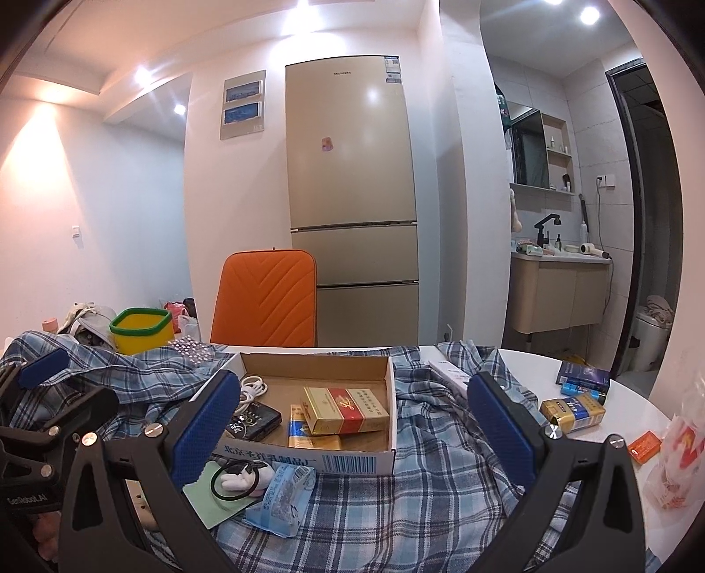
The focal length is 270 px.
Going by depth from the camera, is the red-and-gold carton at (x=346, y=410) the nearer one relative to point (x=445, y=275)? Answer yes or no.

Yes

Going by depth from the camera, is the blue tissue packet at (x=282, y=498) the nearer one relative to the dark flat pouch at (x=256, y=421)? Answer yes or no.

Yes

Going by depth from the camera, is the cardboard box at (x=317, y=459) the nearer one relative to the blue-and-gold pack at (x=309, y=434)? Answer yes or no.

Yes

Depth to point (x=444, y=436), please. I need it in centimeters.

25.9 centimeters or so.

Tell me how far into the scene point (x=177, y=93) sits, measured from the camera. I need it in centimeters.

That's 155.9 centimeters.

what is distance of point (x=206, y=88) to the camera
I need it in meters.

1.347 meters from the camera.

